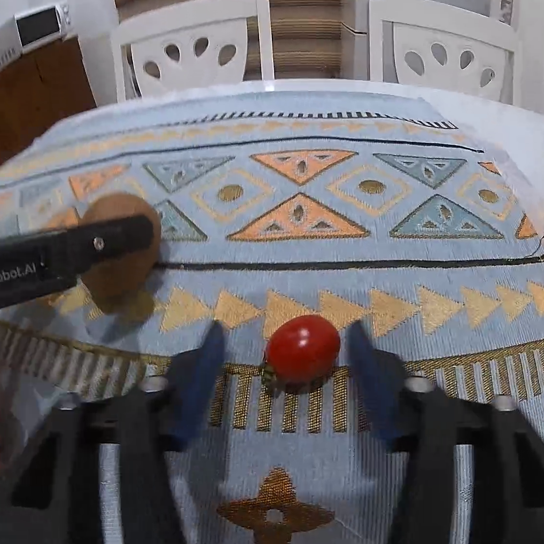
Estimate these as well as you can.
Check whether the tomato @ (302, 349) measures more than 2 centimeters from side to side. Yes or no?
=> Yes
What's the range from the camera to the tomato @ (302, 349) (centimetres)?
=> 11.1
